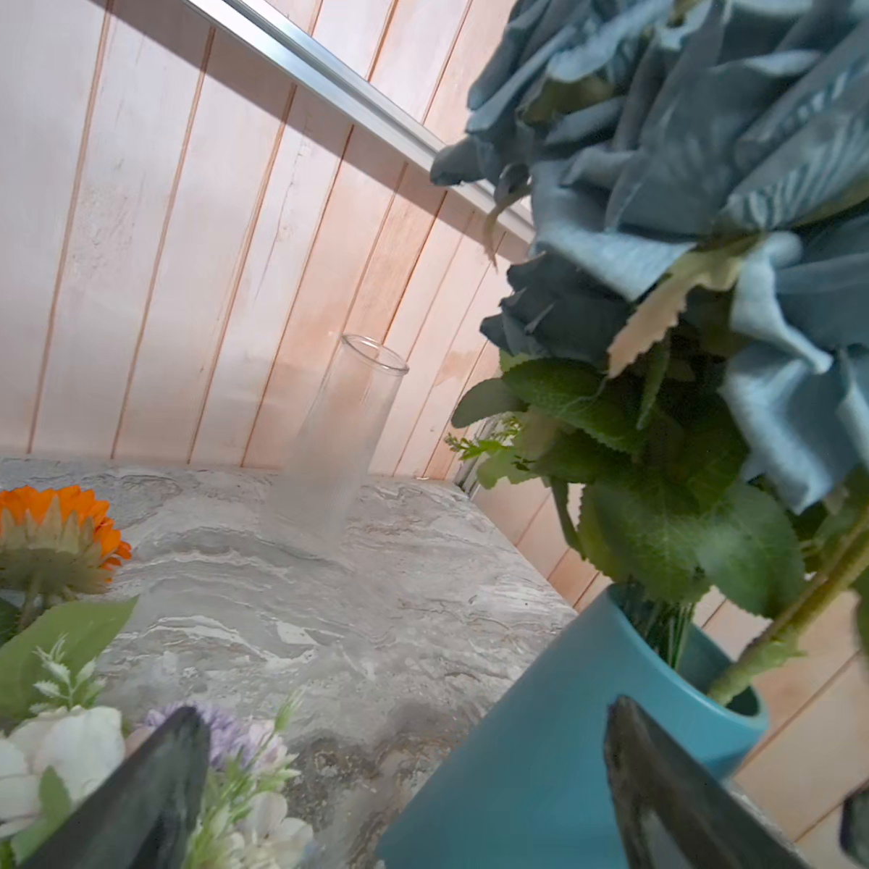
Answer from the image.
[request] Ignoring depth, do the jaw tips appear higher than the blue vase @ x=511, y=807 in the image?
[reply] Yes
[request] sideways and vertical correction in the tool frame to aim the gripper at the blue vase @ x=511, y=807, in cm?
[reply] Right: 5.0cm; down: 14.2cm
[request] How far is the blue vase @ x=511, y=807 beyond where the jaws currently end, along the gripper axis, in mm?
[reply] Roughly 64mm
